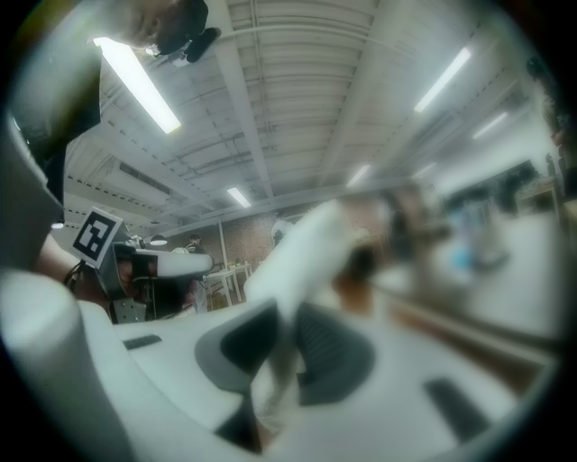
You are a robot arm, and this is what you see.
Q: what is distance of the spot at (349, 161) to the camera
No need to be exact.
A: About 3.6 m from the camera.
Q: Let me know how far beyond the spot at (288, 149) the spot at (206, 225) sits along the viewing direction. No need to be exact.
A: The spot at (206, 225) sits 1.7 m further back.
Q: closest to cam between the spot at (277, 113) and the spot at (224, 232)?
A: That's the spot at (277, 113).
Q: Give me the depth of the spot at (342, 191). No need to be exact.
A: 4.6 m, roughly.
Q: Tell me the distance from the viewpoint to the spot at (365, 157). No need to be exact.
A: Its depth is about 3.4 m.
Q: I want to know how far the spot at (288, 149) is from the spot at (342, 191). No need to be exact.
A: Roughly 2.8 m in a straight line.
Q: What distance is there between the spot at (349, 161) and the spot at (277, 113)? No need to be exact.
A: My estimate is 2.7 m.
